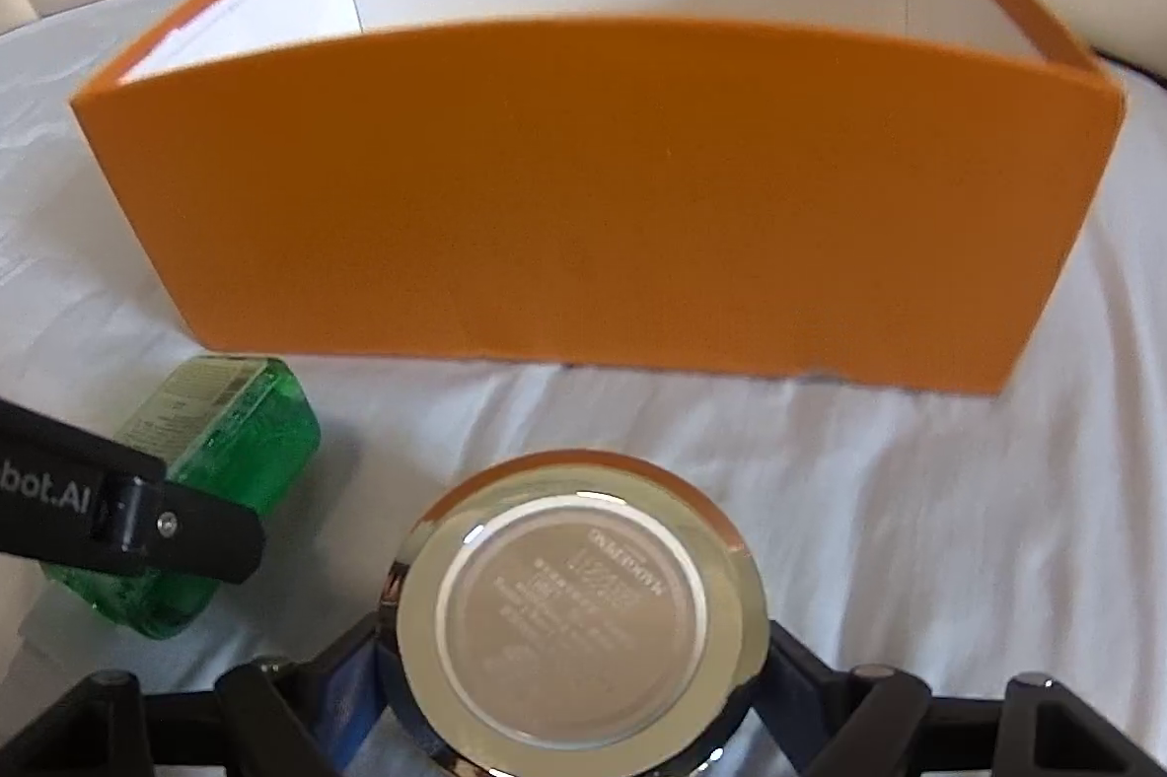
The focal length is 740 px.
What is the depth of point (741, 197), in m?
0.15
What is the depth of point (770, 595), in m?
0.16
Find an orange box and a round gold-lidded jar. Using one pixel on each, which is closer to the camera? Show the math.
Orange box: pixel (687, 123), depth ~ 14.1 cm
Round gold-lidded jar: pixel (572, 612), depth ~ 11.0 cm
Comparison: 11.0 < 14.1
Closer to the camera: round gold-lidded jar
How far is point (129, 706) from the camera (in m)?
0.07
